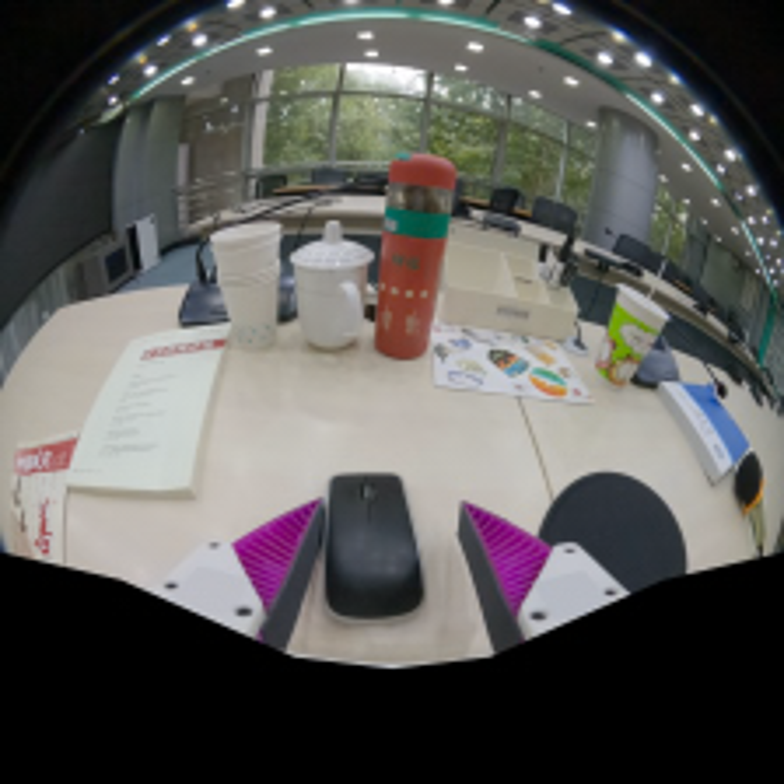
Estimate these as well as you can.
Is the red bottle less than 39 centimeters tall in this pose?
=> yes
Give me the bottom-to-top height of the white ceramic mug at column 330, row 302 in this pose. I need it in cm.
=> It's 9.6 centimeters tall.
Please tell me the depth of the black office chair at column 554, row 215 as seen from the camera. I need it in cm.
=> Estimated at 234.6 centimeters.
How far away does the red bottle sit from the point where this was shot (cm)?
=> It's 23.2 centimeters away.
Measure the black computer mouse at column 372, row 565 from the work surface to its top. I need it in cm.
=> I'd say 3.6 centimeters.
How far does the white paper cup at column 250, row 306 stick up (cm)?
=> It's 7.9 centimeters tall.
